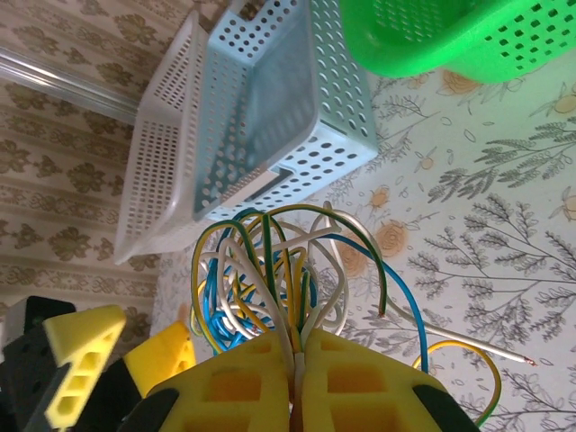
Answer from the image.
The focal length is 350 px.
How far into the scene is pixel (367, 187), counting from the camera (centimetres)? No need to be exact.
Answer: I'd say 31 cm.
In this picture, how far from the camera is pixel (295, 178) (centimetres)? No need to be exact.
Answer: Looks like 33 cm.
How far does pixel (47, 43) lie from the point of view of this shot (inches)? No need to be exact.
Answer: Its depth is about 25 in.
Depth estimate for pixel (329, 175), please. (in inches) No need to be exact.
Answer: The camera is 13 in from pixel (329, 175).
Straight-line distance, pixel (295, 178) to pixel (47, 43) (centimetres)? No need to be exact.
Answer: Looks like 63 cm.
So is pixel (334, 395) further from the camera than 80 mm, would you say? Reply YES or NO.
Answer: NO.
